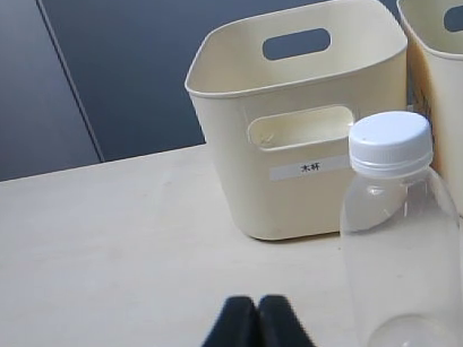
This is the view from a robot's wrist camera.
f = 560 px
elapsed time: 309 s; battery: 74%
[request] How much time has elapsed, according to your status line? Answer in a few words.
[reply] 309 seconds
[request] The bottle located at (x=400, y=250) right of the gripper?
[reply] Yes
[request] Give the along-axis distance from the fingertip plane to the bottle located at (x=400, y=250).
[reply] 0.169 m
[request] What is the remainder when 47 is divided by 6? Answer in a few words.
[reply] The remainder is 5
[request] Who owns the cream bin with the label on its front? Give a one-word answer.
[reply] Unknown
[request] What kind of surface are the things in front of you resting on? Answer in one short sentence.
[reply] They are resting on a flat, pale, off-white surface like a tabletop.
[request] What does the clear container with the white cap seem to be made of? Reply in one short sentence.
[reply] It seems to be made of transparent plastic.
